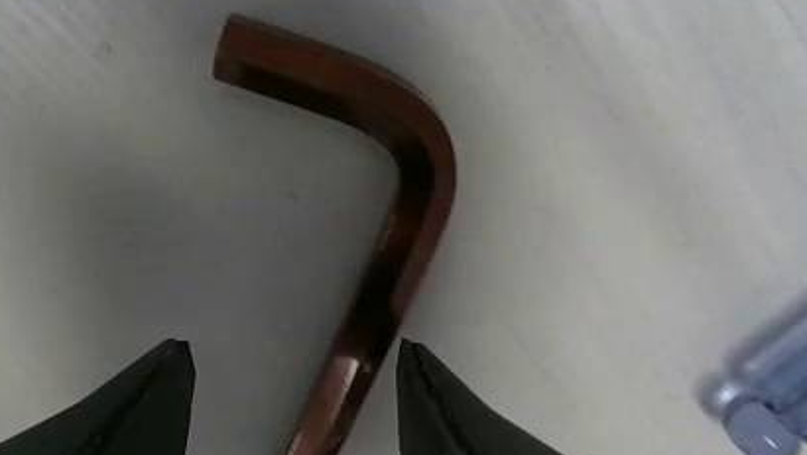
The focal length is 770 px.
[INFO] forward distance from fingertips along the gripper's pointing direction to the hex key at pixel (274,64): 2 centimeters
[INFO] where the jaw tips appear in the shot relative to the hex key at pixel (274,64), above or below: below
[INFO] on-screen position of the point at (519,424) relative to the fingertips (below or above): below
